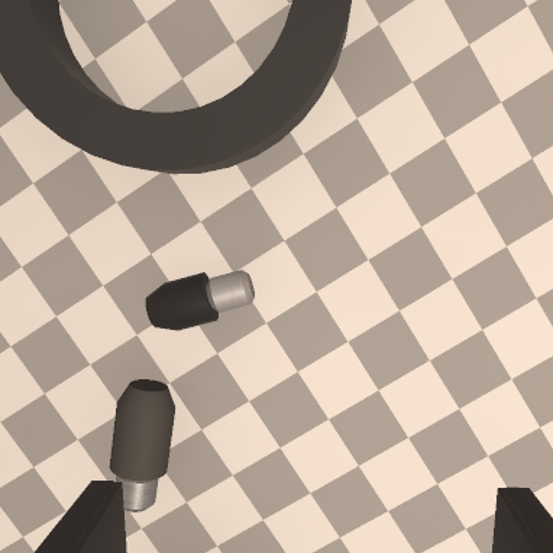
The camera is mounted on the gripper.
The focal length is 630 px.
I'd like the distance from the camera to the plug @ [142, 440]. Report lengths in m. Return JSON.

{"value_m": 0.203}

How far does the camera sit from point [407, 74]? Report lengths in m. Return JSON.

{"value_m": 0.203}

Depth of point [262, 485] from the viewer? Report lengths in m. Return JSON.

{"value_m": 0.222}

is the camera less than 0.5 meters away from point [19, 372]
Return JSON.

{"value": true}

Checking: how far is point [336, 216] from my camera right now? Report lengths in m. Return JSON.

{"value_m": 0.210}

Checking: how far is point [164, 235] from my camera right now? Report lengths in m. Return JSON.

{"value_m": 0.214}

Compute the norm of the vector from the plug @ [142, 440] to point [87, 222]. Report lengths in m. Return JSON.

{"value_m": 0.075}

